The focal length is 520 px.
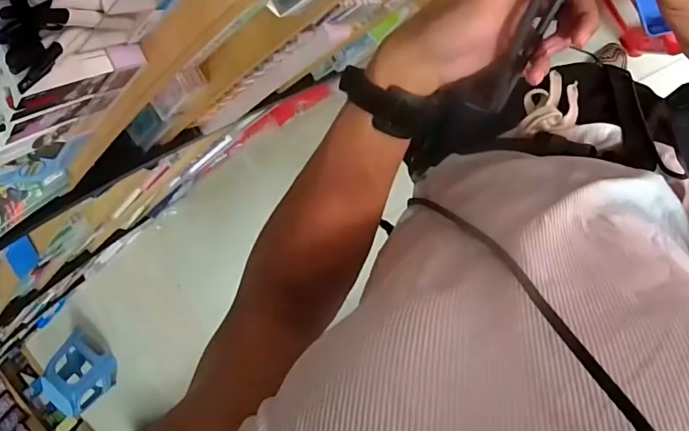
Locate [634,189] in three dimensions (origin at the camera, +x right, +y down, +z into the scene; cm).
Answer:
(21.9, -1.7, 34.6)

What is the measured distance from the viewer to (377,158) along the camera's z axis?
0.380m

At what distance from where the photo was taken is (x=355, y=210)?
39.1 centimetres

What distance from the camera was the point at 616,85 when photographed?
50.1 centimetres

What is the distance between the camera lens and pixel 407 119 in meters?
0.361

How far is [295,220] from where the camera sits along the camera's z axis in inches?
15.58

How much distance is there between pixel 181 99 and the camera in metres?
0.679

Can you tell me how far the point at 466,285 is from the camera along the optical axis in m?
0.262

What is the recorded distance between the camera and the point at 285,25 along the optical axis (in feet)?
2.089

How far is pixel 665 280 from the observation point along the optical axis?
245 mm
